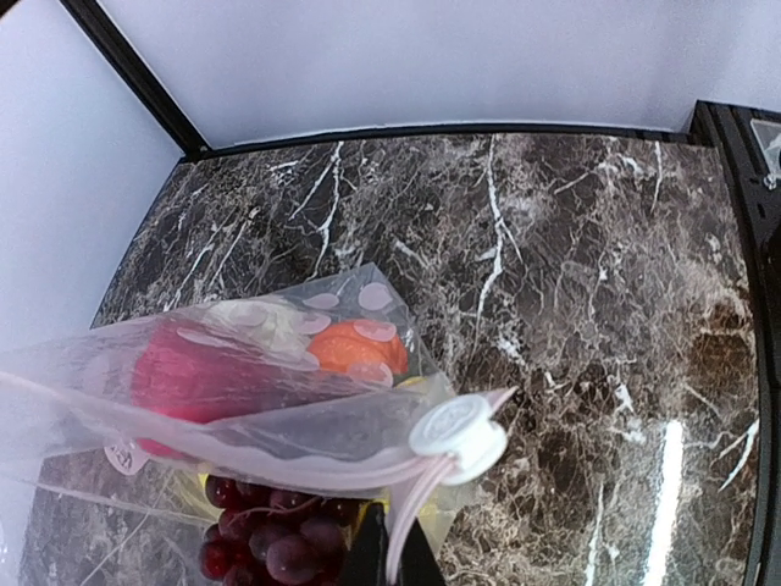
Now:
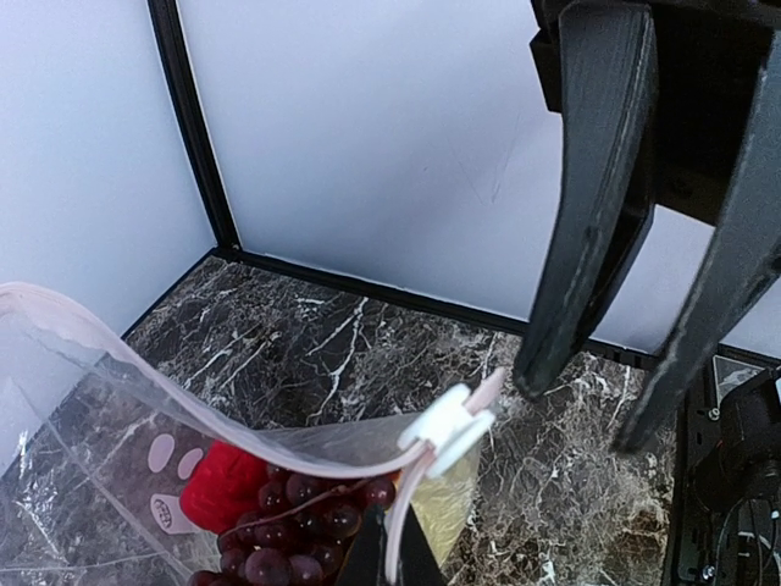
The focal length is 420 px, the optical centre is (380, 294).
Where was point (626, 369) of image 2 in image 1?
[655, 144]
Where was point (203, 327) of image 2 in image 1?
[182, 234]
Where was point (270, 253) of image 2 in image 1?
[239, 141]
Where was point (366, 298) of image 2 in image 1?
[341, 142]
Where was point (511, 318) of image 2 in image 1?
[506, 122]
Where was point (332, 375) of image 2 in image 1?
[321, 230]
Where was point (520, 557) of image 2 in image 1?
[585, 386]
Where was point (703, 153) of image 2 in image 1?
out of view
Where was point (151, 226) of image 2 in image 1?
[106, 158]
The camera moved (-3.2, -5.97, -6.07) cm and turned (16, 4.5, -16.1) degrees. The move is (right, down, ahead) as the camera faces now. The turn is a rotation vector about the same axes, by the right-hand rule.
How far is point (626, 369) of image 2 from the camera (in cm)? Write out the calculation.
Same point in image 1: (655, 144)
Lens distortion: too large to triangulate
Depth by eye ≈ 42.6 cm
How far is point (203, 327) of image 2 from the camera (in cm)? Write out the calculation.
Same point in image 1: (182, 234)
Lens distortion: too large to triangulate
Depth by eye ≈ 53.2 cm
